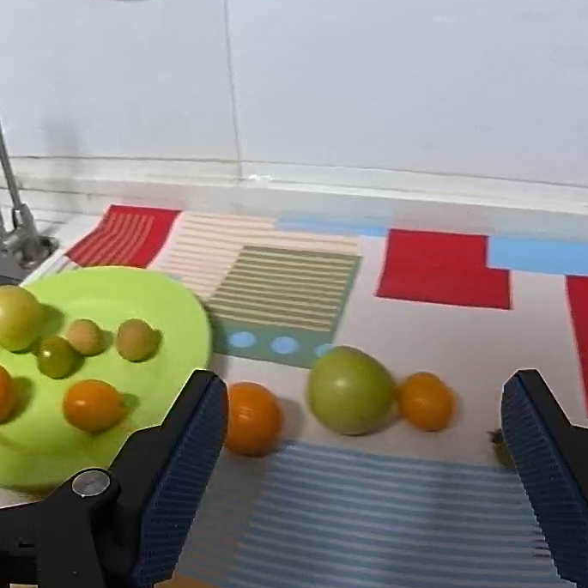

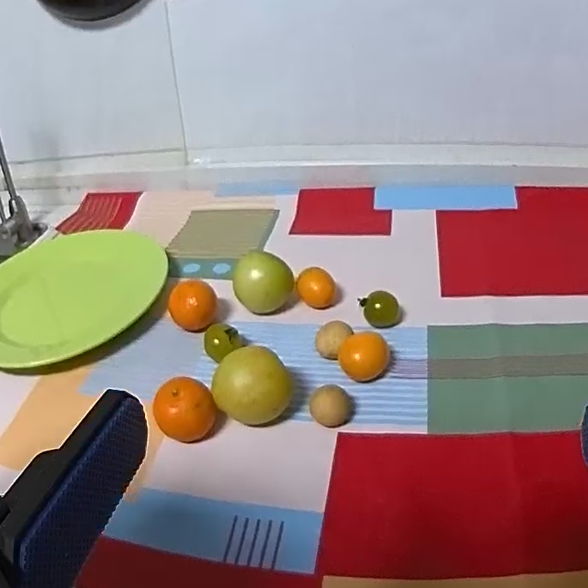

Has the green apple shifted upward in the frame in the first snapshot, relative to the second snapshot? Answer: no
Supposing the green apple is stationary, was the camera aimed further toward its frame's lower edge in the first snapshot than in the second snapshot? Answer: no
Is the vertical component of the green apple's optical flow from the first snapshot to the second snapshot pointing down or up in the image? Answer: up
